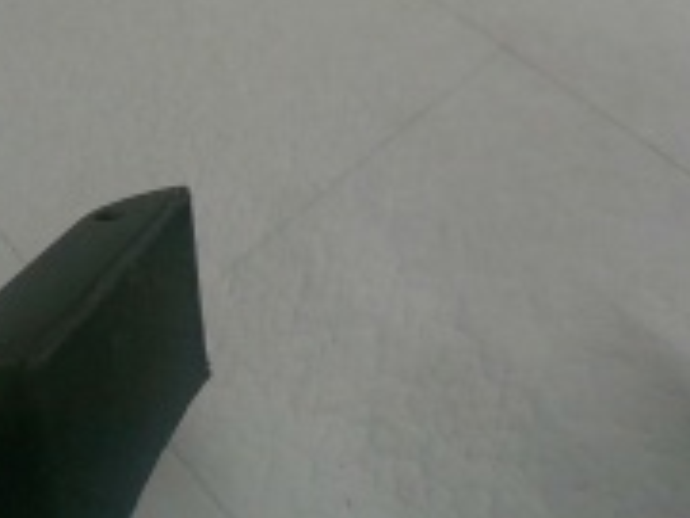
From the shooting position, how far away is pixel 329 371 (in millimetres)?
134

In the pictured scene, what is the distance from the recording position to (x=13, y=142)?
16.4 cm

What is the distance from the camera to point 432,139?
0.503 ft

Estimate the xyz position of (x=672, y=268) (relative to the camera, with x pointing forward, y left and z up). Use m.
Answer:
(0.135, -0.055, -0.002)

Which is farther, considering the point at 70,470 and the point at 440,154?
the point at 440,154

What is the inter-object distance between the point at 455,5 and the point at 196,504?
0.107 meters

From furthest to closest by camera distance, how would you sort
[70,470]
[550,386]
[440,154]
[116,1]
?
[116,1] → [440,154] → [550,386] → [70,470]

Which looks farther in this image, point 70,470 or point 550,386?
point 550,386

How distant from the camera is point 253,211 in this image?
0.150m

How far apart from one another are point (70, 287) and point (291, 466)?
6.1 centimetres

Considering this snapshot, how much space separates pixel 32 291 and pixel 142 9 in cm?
11.7

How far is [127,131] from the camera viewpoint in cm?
16.2

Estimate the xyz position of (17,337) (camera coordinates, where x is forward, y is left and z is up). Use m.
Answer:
(0.069, 0.025, -0.006)

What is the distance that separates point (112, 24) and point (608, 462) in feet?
0.427

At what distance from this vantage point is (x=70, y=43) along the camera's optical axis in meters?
0.175

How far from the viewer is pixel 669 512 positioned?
0.385 feet

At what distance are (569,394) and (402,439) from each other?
2.7cm

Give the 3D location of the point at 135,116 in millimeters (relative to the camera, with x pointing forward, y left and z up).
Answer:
(164, 40, 28)

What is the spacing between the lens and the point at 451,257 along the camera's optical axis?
14.1cm

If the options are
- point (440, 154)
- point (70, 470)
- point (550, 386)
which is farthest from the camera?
point (440, 154)

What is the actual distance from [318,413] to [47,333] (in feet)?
0.223

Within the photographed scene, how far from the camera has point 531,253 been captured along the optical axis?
5.49 inches

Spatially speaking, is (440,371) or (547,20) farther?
(547,20)
